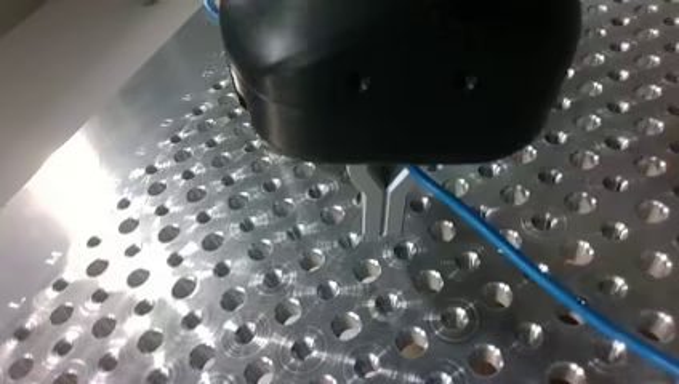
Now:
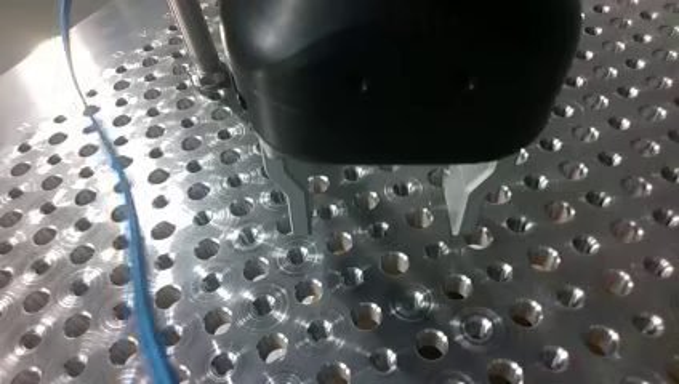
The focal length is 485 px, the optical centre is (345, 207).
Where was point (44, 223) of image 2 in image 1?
[145, 325]
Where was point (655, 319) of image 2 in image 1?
out of view
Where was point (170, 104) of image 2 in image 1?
[243, 169]
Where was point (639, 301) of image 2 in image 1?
out of view
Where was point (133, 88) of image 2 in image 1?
[196, 157]
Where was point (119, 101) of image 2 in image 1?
[185, 174]
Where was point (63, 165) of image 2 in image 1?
[146, 254]
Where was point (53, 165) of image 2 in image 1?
[134, 256]
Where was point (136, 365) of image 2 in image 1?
out of view
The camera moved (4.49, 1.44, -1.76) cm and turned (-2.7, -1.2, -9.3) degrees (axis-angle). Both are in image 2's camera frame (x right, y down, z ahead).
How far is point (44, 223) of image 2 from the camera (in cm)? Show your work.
In image 1: (145, 325)
Lens distortion: small
Without the rotation = (145, 325) rotated by (2.7, 1.2, 9.3) degrees = (144, 268)
Parallax in x = 144 - 44 = 100 px
Pixels from centre = 144 - 345 = -201 px
Depth = (focal length · move right - pixels from centre · move ahead) / parallax = (485 · 4.49 - (-201) · (-1.76)) / 100 = (2177.65 - 353.76) / 100 = 1823.89 / 100 = 18.2 cm
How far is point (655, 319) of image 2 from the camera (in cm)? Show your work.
In image 1: out of view, so can't triangulate
Estimated depth ≈ 13.4 cm
